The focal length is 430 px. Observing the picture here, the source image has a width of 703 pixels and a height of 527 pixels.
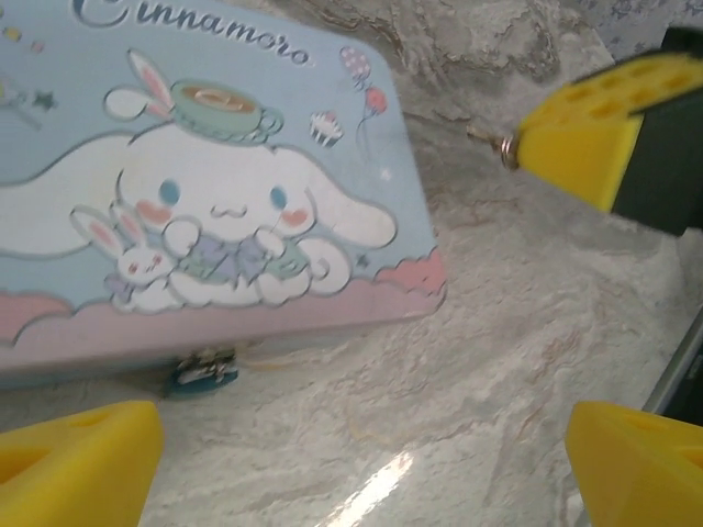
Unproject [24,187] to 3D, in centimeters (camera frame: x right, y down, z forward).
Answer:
(-8.5, -2.0, 11.0)

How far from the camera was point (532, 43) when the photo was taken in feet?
1.50

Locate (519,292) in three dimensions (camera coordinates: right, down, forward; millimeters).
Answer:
(116, 20, 309)

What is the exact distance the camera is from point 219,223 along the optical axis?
5.24 inches

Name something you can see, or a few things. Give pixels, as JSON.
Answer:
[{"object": "tiny padlock", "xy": [203, 370]}]

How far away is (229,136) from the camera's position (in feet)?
0.48

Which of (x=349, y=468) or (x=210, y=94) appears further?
(x=349, y=468)

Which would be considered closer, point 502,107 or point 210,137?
point 210,137

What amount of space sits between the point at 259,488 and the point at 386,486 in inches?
2.51

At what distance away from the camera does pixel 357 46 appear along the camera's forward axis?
0.19 m

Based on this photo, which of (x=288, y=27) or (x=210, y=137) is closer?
(x=210, y=137)

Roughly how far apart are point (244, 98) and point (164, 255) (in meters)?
0.07

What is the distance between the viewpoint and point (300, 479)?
0.629 feet

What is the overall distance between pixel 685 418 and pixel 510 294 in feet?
0.68

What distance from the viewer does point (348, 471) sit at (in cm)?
20.4

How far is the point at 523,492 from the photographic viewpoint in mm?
251

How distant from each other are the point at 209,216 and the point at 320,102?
7.0cm

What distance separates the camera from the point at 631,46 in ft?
1.97
